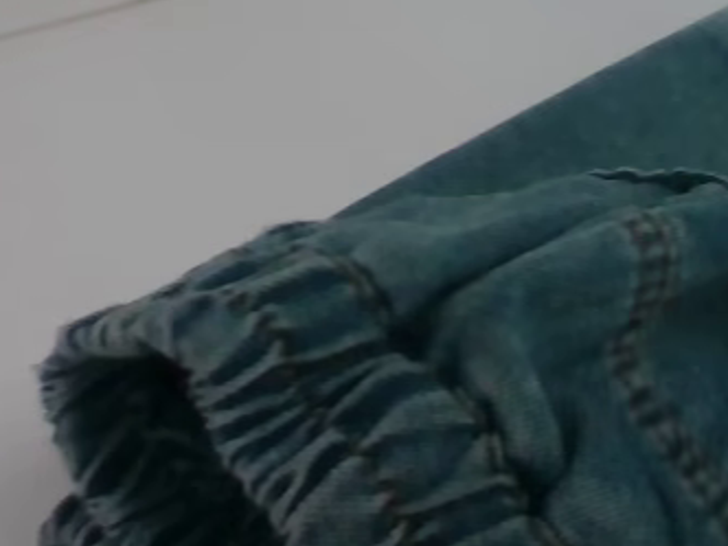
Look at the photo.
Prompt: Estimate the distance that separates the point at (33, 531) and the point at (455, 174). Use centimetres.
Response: It's about 13.3 cm.

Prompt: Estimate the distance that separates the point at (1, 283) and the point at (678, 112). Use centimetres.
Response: It's about 18.7 cm.

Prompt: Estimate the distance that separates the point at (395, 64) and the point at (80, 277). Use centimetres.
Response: It's about 14.1 cm.

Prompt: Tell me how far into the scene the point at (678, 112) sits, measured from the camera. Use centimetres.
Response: The depth is 37.0 cm.

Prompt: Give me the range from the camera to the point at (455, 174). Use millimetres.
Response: It's about 334 mm away.

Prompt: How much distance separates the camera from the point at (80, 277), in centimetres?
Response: The depth is 33.7 cm.

